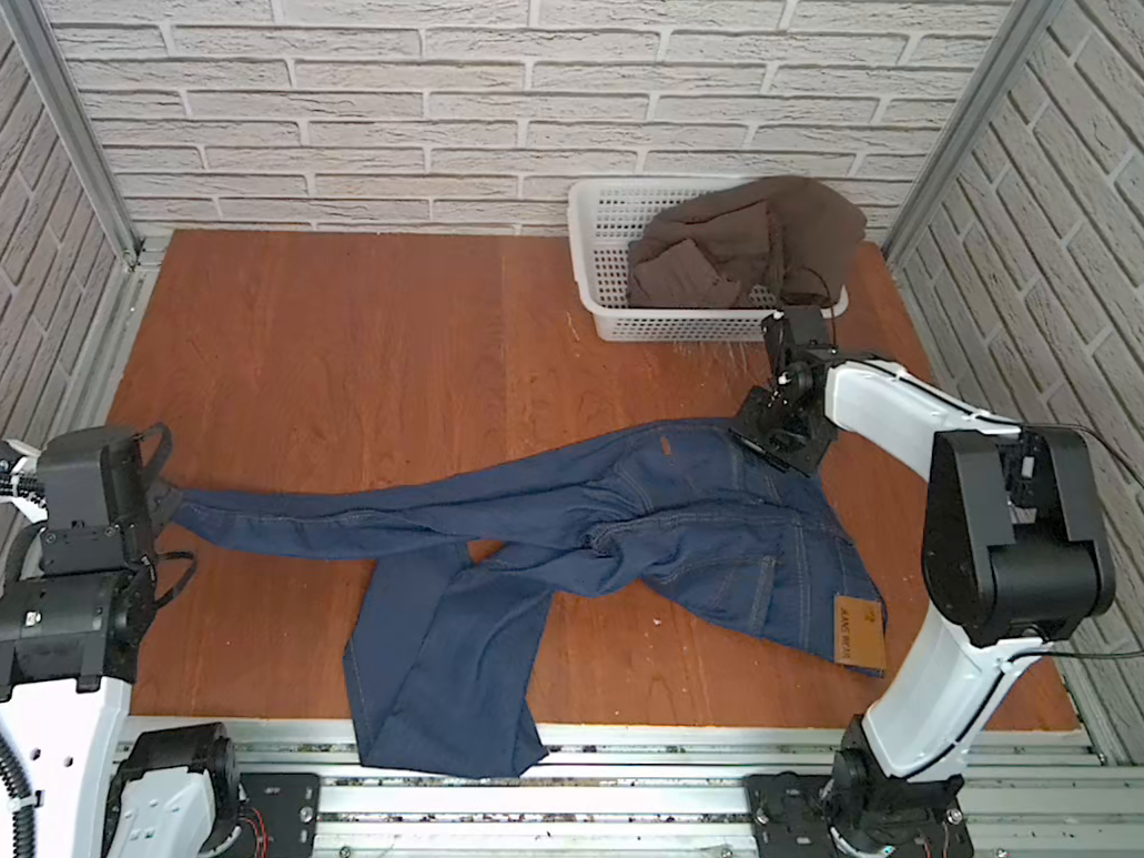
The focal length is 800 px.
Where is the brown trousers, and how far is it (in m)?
(765, 241), 1.132 m
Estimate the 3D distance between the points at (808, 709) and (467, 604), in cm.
36.8
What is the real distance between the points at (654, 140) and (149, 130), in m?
0.710
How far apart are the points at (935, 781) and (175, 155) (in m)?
1.131
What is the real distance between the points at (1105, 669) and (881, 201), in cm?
67.0
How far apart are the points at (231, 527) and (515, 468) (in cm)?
35.9
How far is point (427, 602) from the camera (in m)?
0.881
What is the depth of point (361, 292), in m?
1.203
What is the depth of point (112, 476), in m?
0.535
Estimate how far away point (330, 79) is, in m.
1.062
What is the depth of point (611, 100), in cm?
108.9
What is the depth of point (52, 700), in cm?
44.8
